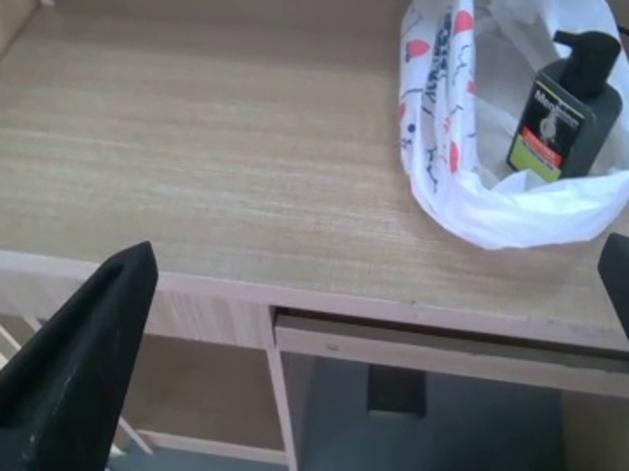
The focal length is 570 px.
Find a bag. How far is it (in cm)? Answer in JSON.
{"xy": [541, 0], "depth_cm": 51.5}
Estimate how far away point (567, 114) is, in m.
0.430
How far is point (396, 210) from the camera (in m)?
0.494
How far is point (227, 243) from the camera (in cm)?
47.0
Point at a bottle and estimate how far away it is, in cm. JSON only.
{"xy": [572, 109], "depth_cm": 42.3}
